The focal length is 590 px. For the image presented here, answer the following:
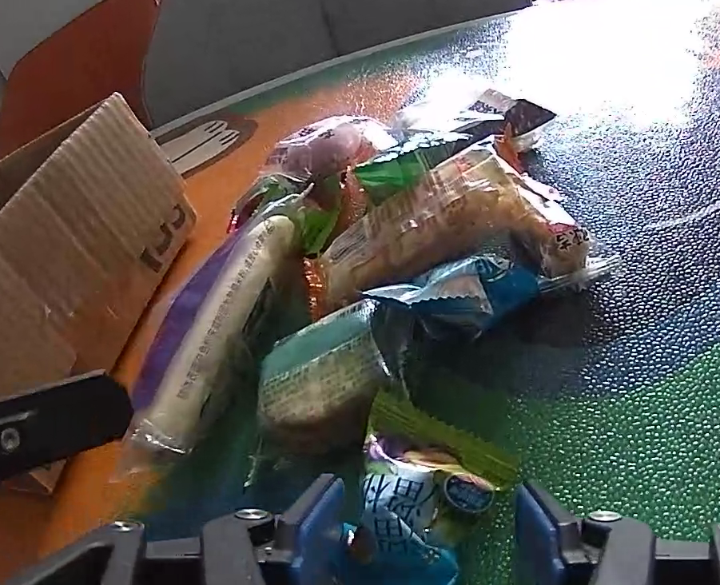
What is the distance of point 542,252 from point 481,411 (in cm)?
6.1

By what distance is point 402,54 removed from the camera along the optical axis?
1.499 feet

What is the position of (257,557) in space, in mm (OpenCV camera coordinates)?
(-18, 43, 89)

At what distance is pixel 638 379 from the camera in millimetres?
169

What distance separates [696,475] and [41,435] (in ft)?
0.540

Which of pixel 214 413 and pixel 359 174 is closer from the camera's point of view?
pixel 214 413

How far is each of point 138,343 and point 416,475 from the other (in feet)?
0.653

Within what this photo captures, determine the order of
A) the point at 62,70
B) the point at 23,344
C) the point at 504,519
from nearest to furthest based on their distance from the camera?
1. the point at 504,519
2. the point at 23,344
3. the point at 62,70

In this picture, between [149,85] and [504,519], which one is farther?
[149,85]

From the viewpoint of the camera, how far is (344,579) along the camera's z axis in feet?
0.467

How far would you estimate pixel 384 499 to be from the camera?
0.143 meters

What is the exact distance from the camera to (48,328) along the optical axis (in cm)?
24.2

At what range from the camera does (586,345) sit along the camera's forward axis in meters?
0.187

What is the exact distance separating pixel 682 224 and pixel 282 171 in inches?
7.33

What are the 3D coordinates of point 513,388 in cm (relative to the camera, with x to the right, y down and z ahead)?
(5.0, 3.1, 18.7)

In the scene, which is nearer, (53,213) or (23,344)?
(23,344)

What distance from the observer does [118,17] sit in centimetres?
84.8

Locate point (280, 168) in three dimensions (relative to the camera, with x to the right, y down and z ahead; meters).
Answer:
(-0.041, -0.062, 0.293)

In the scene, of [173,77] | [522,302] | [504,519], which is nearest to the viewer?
[504,519]

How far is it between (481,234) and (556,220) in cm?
2.8

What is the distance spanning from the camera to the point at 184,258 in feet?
1.119

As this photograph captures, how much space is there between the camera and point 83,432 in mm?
121

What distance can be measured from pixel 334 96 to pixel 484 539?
36.3 centimetres
